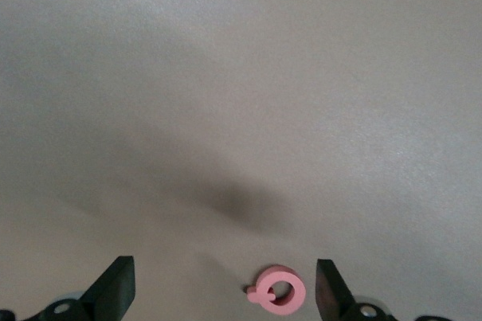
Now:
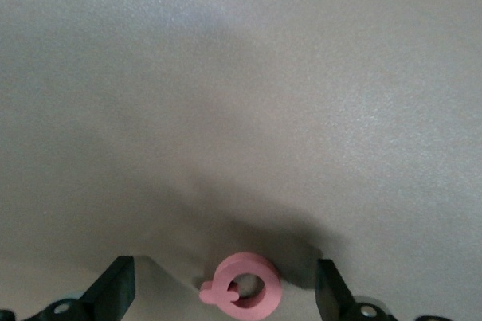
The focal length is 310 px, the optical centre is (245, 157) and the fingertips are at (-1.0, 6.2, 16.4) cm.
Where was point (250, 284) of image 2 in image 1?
[283, 288]
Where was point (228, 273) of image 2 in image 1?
[267, 281]
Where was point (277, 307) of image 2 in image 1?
[302, 305]
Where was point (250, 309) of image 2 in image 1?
[283, 306]
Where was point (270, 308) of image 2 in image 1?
[297, 305]
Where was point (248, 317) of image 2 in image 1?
[282, 312]
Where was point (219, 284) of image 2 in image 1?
[261, 289]
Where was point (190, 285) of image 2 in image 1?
[239, 289]
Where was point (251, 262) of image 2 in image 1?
[284, 272]
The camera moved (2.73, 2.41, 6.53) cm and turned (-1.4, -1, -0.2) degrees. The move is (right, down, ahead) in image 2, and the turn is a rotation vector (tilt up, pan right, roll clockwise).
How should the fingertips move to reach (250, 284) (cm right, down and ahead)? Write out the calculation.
Same point in image 1: (283, 288)
Lens distortion: small
With the camera's turn undone = (283, 288) rotated by (1.4, 1, 0.2) degrees = (288, 280)
Parallax in x = 288 - 250 = 38 px
Pixels from centre = 288 - 245 = 43 px
Depth = (focal length * move right - pixels from centre * move ahead) / parallax = (310 * 2.73 - 43 * 6.53) / 38 = (846.3 - 280.79) / 38 = 565.51 / 38 = 14.9 cm
Right of the camera = (x - centre x) * depth / focal length = (250 - 245) * 14.9 / 310 = 0.2 cm
Down from the camera = (y - centre y) * depth / focal length = (284 - 157) * 14.9 / 310 = 6.1 cm
Offset = (right, down, depth) - fingertips = (0.2, 6.1, 14.9) - (-1.0, 6.2, 16.4) = (1.2, -0.1, -1.5) cm
Between the fingers? yes
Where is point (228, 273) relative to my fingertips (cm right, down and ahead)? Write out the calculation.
Same point in image 1: (267, 281)
Lens distortion: small
With the camera's turn undone = (267, 281) rotated by (1.4, 1, 0.2) degrees = (272, 273)
Parallax in x = 272 - 228 = 44 px
Pixels from centre = 272 - 245 = 27 px
Depth = (focal length * move right - pixels from centre * move ahead) / parallax = (310 * 2.73 - 27 * 6.53) / 44 = (846.3 - 176.31) / 44 = 669.99 / 44 = 15.2 cm
Right of the camera = (x - centre x) * depth / focal length = (228 - 245) * 15.2 / 310 = -0.8 cm
Down from the camera = (y - centre y) * depth / focal length = (273 - 157) * 15.2 / 310 = 5.7 cm
Offset = (right, down, depth) - fingertips = (-0.8, 5.7, 15.2) - (-1.0, 6.2, 16.4) = (0.2, -0.5, -1.2) cm
Between the fingers? yes
